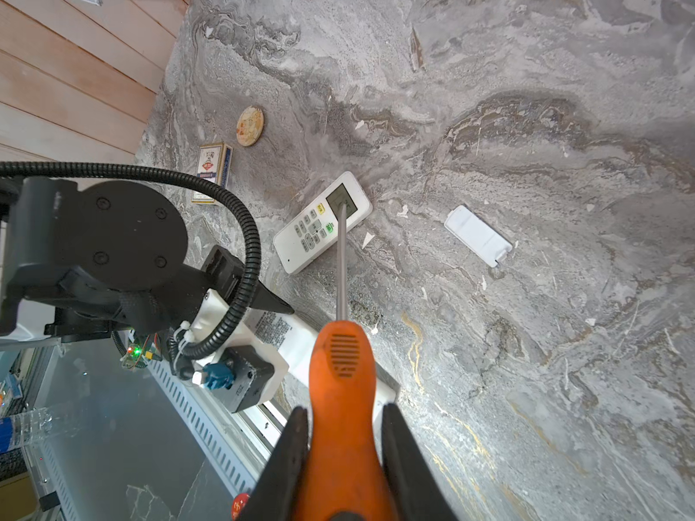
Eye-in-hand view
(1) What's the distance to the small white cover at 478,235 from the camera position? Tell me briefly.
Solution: Estimated at 11 inches.
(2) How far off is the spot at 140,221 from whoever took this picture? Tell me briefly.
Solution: Approximately 6 inches.
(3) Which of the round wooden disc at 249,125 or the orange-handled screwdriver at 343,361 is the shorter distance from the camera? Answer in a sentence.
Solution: The orange-handled screwdriver sits closer.
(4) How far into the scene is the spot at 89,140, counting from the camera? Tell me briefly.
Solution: 23 inches from the camera.
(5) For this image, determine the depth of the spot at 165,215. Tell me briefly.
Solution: Estimated at 7 inches.
